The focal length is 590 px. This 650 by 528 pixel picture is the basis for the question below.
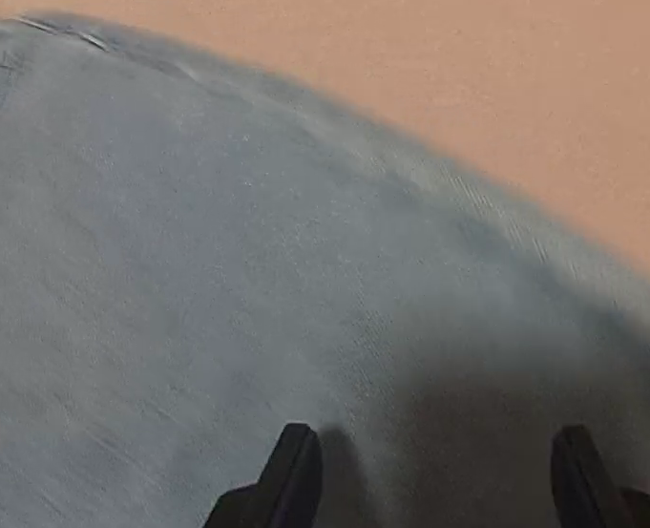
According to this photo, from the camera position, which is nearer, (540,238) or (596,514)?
(596,514)

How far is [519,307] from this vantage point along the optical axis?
0.424 ft

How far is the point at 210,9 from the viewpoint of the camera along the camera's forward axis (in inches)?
8.55

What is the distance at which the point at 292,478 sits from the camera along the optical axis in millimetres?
95

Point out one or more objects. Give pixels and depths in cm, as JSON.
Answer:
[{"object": "bed", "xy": [536, 52], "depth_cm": 17.4}, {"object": "light-blue jeans", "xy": [155, 338], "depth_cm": 14.1}]

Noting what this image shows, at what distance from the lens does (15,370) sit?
0.144 meters

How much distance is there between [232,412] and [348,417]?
2.7 centimetres

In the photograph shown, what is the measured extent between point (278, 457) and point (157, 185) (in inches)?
3.65

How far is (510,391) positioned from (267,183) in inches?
3.26

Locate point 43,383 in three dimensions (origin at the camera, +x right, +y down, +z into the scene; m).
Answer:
(-0.076, 0.030, 0.141)

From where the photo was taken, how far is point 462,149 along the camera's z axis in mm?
162

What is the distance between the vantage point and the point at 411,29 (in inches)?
7.44

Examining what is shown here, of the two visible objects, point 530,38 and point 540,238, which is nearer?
point 540,238

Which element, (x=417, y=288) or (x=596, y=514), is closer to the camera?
(x=596, y=514)

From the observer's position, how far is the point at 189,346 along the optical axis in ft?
0.455

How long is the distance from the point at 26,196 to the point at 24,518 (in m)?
0.099

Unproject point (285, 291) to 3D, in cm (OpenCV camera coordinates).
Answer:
(-1.0, 0.7, 14.1)

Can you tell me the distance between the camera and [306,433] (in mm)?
109
